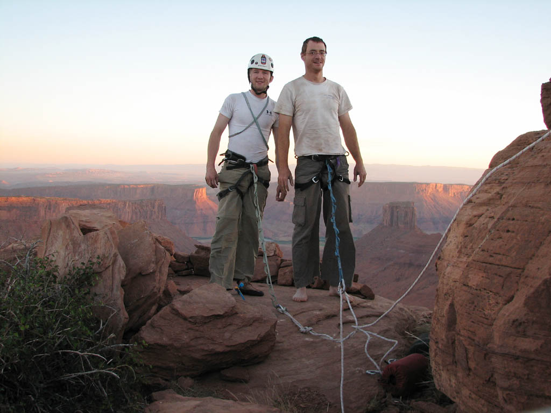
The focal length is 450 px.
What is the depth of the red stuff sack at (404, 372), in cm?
301.2
